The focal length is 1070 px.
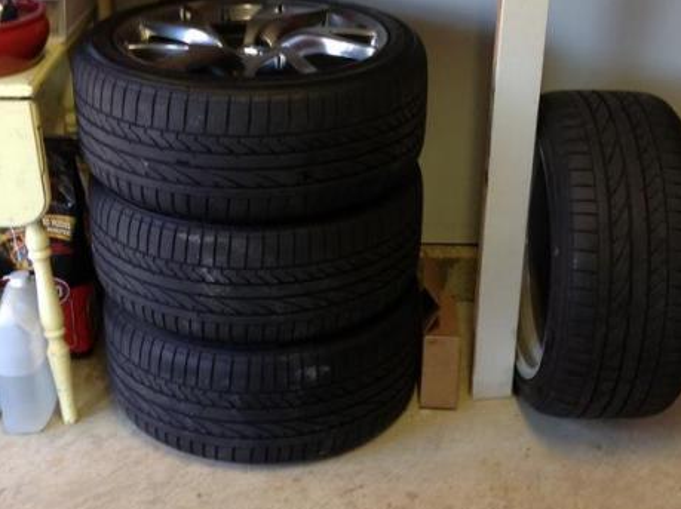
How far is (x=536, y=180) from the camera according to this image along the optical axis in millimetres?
2158

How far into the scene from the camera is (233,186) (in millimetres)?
1715

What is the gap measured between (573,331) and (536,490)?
31 centimetres

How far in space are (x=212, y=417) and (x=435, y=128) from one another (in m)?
0.89

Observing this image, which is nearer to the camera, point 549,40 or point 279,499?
point 279,499

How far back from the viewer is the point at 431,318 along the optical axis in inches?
85.1

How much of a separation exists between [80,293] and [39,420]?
0.91 ft

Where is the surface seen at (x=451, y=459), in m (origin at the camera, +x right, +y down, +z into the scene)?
(0.21, 0.39, 2.03)

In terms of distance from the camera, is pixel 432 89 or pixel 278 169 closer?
pixel 278 169

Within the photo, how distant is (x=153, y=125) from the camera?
1.70 m

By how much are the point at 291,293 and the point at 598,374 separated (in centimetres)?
58

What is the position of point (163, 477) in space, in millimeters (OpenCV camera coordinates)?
(-323, 407, 1981)

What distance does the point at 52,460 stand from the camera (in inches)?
79.7

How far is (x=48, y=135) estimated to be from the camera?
2173 millimetres

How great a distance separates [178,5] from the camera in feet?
7.02

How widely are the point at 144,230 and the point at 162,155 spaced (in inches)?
6.0

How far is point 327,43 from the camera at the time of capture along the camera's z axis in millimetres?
1986

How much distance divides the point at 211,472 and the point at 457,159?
94 cm

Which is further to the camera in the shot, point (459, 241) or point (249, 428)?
point (459, 241)

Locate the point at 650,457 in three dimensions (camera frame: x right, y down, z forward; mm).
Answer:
(589, 385, 2039)

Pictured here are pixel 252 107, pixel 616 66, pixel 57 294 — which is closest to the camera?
pixel 252 107

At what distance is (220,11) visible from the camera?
2166 millimetres

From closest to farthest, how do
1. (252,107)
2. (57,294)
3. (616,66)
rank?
(252,107)
(57,294)
(616,66)
